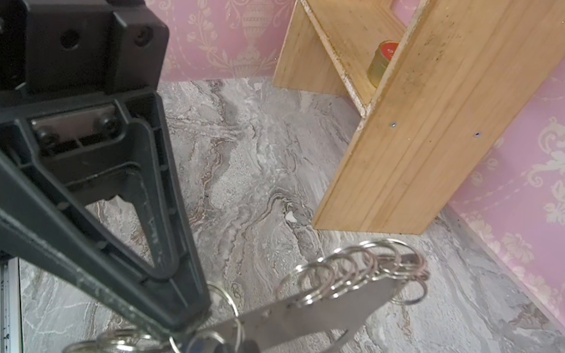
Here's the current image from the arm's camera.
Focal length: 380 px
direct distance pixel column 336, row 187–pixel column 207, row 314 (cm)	46.9
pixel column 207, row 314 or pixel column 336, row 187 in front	pixel column 207, row 314
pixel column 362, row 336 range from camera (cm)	53.4
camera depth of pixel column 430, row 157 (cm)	56.3
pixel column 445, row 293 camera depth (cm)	62.8
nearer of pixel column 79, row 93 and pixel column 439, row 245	pixel column 79, row 93
